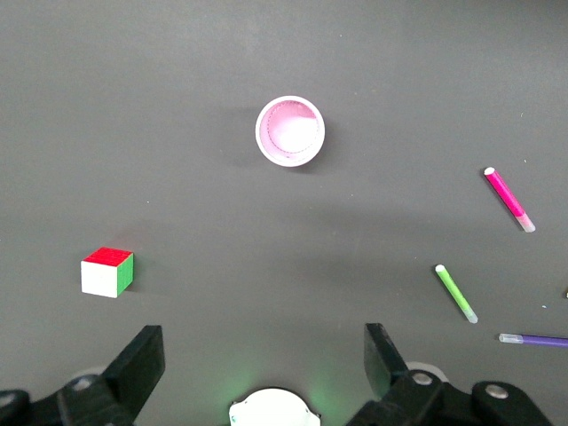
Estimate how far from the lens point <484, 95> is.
50.6 cm
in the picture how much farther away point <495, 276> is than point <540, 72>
9.5 cm
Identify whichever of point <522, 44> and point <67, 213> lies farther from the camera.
point <67, 213>
